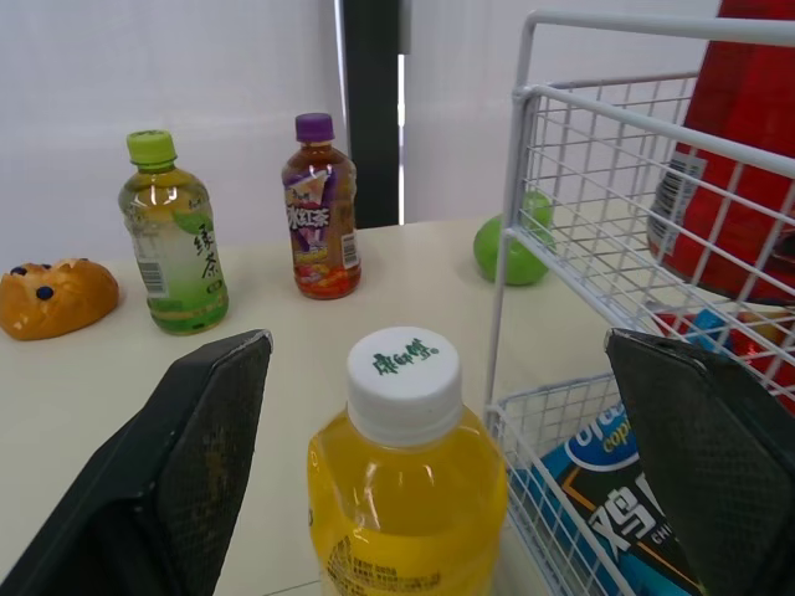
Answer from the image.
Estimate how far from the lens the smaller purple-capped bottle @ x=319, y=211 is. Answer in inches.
16.0 inches

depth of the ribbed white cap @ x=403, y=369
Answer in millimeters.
122 millimeters

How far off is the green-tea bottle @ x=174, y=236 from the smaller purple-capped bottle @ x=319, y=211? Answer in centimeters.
11.4 centimeters

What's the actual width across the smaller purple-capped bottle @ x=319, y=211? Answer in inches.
2.3 inches

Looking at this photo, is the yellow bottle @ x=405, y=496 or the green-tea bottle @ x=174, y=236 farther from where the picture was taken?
the green-tea bottle

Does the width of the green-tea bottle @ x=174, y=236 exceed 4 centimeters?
yep

